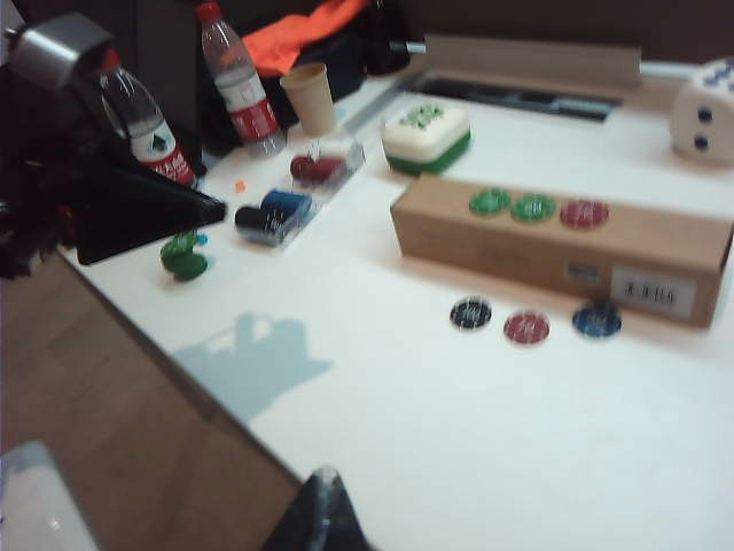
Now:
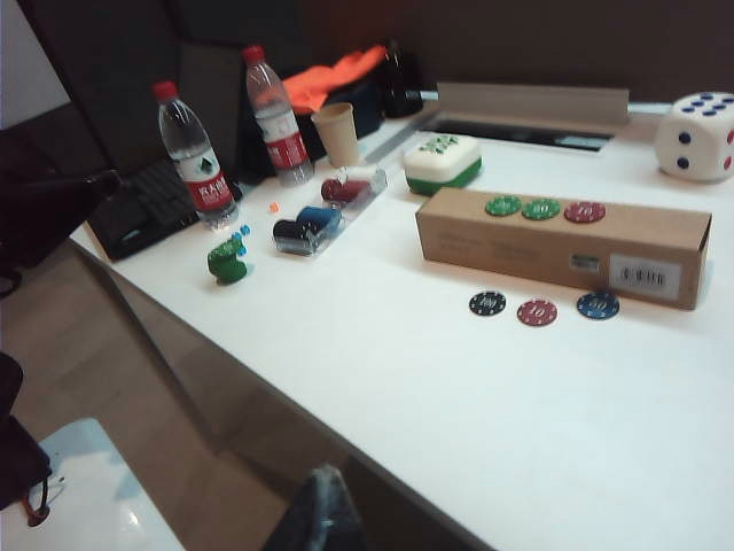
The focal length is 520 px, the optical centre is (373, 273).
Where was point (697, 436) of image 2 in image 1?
[707, 502]
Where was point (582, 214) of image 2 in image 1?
[581, 216]
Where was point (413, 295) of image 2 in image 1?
[388, 302]
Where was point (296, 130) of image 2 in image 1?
[262, 96]
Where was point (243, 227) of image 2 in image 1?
hidden
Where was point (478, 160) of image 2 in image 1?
[467, 133]
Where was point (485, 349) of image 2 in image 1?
[466, 375]
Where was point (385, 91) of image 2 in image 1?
[367, 44]
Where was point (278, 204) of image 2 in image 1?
[244, 182]
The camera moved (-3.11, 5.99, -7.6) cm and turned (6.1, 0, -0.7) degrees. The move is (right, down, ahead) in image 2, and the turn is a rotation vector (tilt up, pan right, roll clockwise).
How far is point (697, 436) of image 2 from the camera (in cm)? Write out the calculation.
Match in image 1: (707, 502)
Lens distortion: small
Without the rotation = (707, 502) rotated by (-6.1, 0, 0.7) degrees = (722, 576)
Disparity in y = 576 − 436 = 140 px
Pixels from centre = 576 − 273 = 303 px
Depth = (focal length × move down − pixels from centre × move ahead) ÷ disparity = (520 × 5.99 − 303 × (-7.6)) ÷ 140 = (3114.8 − (-2302.8)) ÷ 140 = 5417.6 ÷ 140 = 38.7 cm
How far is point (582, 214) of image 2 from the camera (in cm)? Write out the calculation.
Match in image 1: (581, 216)
Lens distortion: small
Without the rotation = (581, 216) rotated by (-6.1, 0, 0.7) degrees = (580, 274)
Disparity in y = 274 − 214 = 60 px
Pixels from centre = 274 − 273 = 1 px
Depth = (focal length × move down − pixels from centre × move ahead) ÷ disparity = (520 × 5.99 − 1 × (-7.6)) ÷ 60 = (3114.8 − (-7.6)) ÷ 60 = 3122.4 ÷ 60 = 52.0 cm
